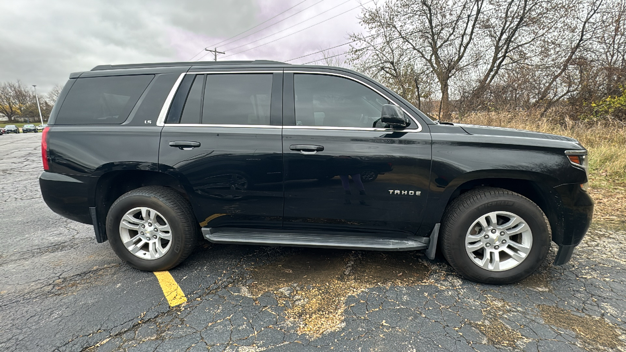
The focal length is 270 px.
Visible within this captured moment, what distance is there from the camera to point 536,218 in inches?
90.4

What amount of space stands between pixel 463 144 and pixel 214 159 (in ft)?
7.25

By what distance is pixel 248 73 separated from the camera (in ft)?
8.68

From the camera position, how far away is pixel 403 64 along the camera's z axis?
14.9 m

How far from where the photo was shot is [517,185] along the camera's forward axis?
2.53 meters

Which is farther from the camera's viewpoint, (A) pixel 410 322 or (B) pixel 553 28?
(B) pixel 553 28

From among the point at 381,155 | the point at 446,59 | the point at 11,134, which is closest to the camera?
the point at 381,155

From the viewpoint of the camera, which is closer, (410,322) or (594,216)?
(410,322)

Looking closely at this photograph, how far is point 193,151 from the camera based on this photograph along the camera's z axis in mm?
2467

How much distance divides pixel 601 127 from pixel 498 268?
28.2 ft

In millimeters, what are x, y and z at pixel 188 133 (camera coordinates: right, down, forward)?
(-1164, -397, 2496)

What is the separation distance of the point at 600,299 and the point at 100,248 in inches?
199

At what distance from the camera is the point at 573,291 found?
2316mm

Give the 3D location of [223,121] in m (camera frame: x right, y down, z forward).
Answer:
(-0.85, -0.52, 2.55)

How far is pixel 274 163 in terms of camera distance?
2.42m

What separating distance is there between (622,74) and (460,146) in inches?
422

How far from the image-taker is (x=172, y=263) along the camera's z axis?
2.63 meters

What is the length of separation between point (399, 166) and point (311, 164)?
2.53 feet

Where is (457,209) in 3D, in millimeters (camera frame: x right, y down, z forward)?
(1297, 297, 2396)

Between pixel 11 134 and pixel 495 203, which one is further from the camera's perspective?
pixel 11 134

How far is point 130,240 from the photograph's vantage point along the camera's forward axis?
2652 mm

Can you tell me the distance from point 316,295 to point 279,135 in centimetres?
144

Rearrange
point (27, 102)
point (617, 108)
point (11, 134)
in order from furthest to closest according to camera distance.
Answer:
point (27, 102) → point (11, 134) → point (617, 108)
